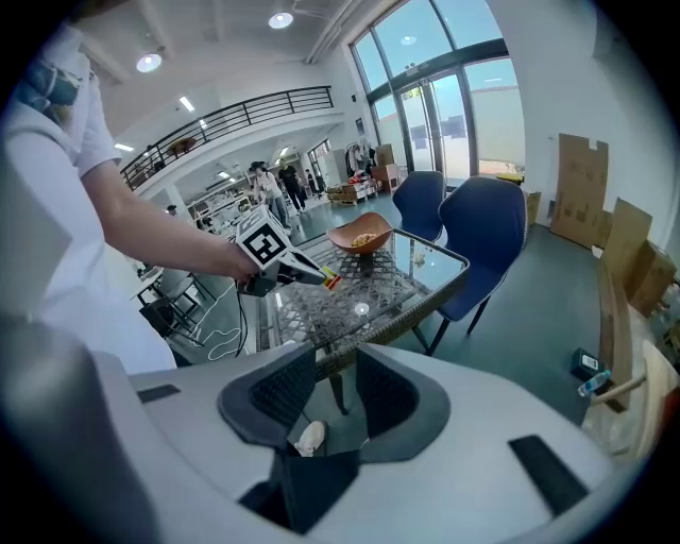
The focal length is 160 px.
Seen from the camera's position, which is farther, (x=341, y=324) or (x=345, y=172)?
(x=345, y=172)

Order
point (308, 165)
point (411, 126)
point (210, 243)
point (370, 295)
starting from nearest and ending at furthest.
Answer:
point (210, 243), point (370, 295), point (411, 126), point (308, 165)

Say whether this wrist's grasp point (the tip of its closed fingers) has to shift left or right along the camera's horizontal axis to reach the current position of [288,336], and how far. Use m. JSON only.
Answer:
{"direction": "left", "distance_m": 0.118}

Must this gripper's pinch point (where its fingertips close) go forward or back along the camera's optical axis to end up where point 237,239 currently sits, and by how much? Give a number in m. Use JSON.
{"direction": "forward", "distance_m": 0.116}

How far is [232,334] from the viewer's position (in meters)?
1.294

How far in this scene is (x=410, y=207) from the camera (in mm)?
1056

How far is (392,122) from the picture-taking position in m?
3.006

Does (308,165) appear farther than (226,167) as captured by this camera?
Yes

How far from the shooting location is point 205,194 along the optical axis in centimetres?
365.1

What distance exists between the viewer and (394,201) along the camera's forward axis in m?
1.159

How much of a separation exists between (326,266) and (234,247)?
0.366m

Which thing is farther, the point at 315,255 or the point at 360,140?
the point at 360,140

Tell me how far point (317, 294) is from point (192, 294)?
2.866 m

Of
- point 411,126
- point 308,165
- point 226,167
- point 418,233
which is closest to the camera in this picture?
point 418,233

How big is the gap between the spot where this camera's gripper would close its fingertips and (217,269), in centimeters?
26.2

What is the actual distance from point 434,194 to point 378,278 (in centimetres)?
77.3

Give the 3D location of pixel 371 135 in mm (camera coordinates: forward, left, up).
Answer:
(3570, -881, 3623)

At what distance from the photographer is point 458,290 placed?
391mm

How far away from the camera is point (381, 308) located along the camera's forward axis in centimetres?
37.8

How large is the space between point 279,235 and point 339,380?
23.04 inches

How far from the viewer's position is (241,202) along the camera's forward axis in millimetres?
3688

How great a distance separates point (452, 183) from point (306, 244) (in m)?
3.534

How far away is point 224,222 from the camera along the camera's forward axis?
3618 mm

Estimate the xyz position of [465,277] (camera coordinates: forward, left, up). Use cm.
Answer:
(38.8, -36.3, -2.6)

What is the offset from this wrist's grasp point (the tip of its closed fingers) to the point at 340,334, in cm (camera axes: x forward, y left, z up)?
(24.0, -1.1, -9.4)

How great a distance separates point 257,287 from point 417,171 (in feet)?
3.977

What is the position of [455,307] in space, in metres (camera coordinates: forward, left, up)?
(0.534, -0.452, -0.151)
